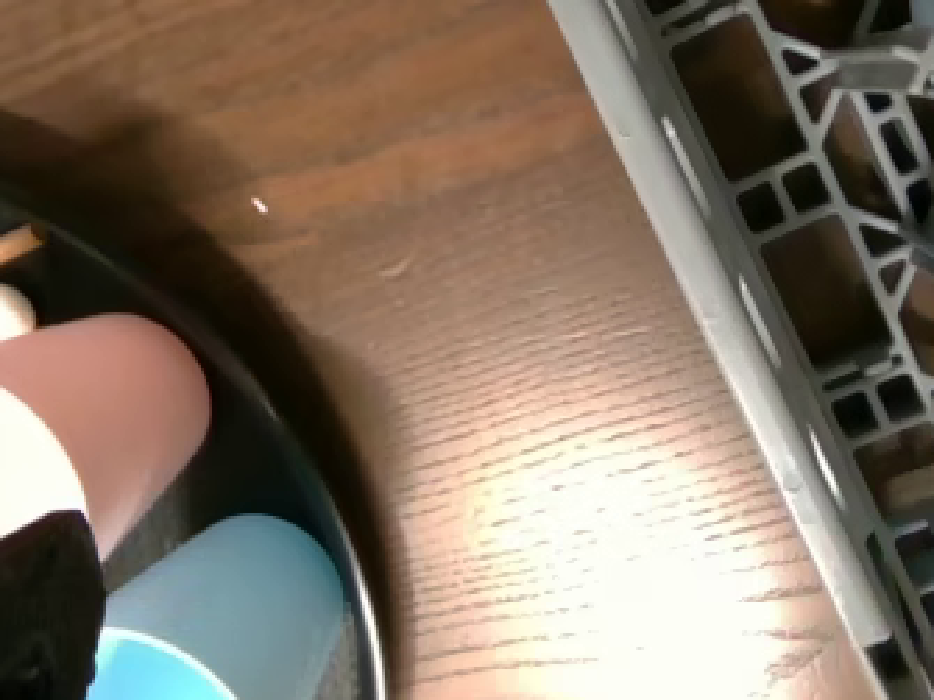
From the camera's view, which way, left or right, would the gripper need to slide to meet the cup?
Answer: Left.
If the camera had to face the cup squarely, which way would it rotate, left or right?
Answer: Left.
